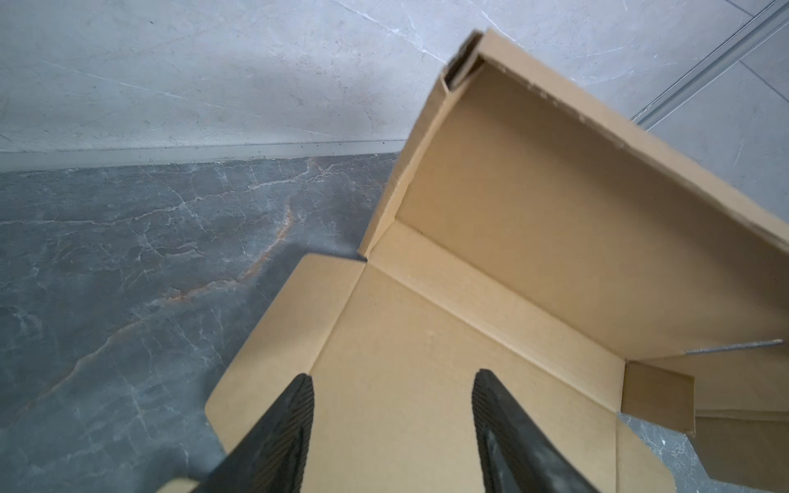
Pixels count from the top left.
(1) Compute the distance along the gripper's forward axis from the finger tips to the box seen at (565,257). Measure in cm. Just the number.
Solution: 11.5
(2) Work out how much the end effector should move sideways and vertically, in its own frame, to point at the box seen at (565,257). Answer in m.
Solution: right 0.131 and down 0.020
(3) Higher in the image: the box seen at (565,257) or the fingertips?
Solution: the box seen at (565,257)
